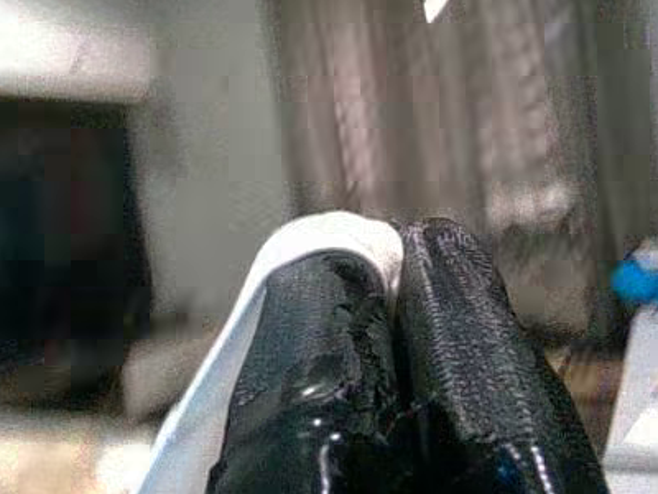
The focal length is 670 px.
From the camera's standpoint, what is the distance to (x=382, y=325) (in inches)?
2.88

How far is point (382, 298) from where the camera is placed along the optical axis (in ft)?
0.256

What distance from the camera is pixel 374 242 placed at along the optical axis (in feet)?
0.290

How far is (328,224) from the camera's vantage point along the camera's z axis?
0.093 metres

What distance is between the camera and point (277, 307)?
0.249 ft

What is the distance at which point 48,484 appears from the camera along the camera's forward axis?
87.5 cm

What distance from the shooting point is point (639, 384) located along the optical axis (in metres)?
1.060

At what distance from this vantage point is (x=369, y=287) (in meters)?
0.078

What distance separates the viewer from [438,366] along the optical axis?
0.067 m
